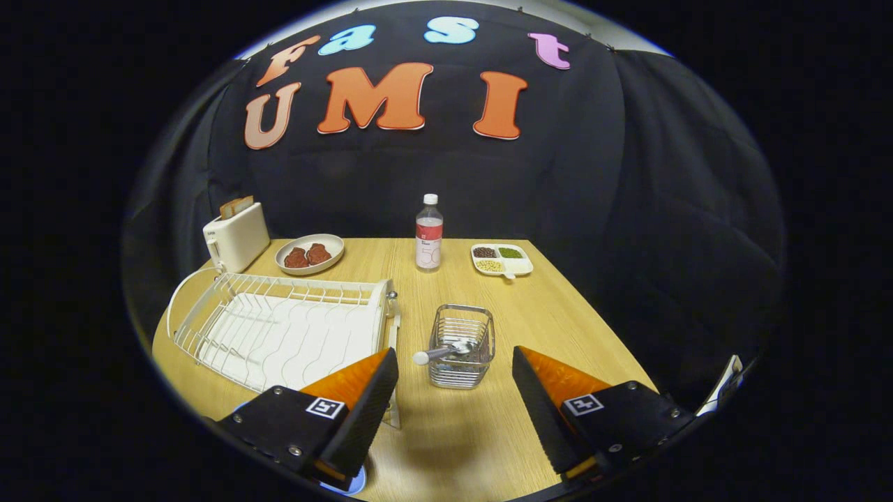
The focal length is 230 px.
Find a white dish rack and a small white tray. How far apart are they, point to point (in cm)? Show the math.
White dish rack: at (274, 330), depth ≈ 27.7 cm
Small white tray: at (516, 265), depth ≈ 54.6 cm
Offset across the image ≈ 46.9 cm
Depth offset = 54.6 - 27.7 = 26.9 cm
Straight-line distance = sqrt(offset across the image^2 + depth offset^2) = sqrt(46.9^2 + 26.9^2) = 54.1 cm
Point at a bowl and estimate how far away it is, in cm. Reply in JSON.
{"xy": [326, 239], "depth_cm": 57.9}
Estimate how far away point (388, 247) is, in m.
0.63
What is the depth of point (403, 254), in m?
0.59
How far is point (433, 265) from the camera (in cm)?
51.6
